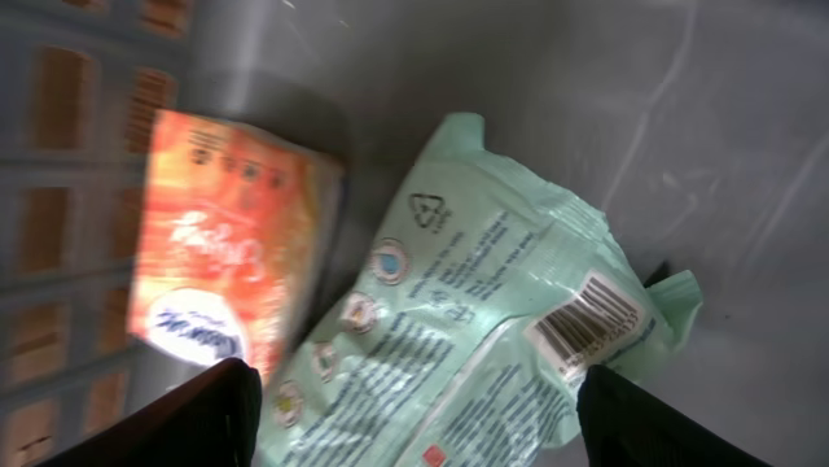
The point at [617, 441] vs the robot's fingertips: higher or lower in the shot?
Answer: Lower
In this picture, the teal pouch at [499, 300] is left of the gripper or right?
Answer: Right
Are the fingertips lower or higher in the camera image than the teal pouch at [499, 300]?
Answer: Lower
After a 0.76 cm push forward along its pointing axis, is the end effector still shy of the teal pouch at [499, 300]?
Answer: Yep
